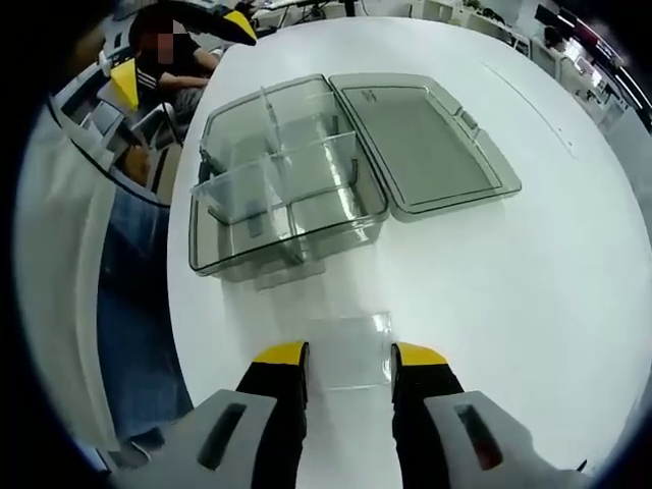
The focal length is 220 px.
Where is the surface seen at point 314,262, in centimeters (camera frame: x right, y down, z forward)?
(-1.9, 1.0, 14.6)

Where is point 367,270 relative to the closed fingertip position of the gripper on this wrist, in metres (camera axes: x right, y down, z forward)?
(0.005, -0.040, 0.014)

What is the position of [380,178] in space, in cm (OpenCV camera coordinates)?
(2.1, -3.7, 11.1)

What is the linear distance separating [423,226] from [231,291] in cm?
14.9

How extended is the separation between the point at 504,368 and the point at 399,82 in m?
0.28

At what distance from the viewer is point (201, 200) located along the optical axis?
4.74 inches

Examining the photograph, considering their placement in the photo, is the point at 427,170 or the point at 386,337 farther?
the point at 427,170

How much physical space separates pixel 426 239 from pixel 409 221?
0.04 metres

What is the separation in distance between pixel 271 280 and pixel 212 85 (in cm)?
42.1

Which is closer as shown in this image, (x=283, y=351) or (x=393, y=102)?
(x=283, y=351)

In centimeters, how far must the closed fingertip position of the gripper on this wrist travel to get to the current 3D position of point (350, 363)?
1.9

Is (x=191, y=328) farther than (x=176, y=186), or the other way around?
(x=176, y=186)

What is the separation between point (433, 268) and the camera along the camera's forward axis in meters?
0.14

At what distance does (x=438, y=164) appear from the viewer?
0.15 m

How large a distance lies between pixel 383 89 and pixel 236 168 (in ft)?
0.54

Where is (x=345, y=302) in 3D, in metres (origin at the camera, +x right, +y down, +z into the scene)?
(0.002, 0.035, 0.136)

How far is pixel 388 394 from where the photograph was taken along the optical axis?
0.11 meters

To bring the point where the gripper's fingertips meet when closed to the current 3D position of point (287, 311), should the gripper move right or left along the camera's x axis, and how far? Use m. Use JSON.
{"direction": "left", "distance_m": 0.048}

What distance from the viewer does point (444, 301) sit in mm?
130

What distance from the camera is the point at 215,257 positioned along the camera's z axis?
0.12m

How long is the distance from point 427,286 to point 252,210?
5.51 inches

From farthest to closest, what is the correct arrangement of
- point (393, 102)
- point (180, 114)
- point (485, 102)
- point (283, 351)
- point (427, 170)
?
1. point (180, 114)
2. point (485, 102)
3. point (393, 102)
4. point (427, 170)
5. point (283, 351)

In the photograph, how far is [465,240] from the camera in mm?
142

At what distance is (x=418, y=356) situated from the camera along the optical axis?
0.282 feet

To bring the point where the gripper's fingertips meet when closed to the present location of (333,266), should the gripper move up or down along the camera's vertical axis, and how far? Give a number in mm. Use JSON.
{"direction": "up", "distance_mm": 43}

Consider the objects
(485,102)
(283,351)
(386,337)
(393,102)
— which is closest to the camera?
(283,351)

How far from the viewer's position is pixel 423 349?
9.0cm
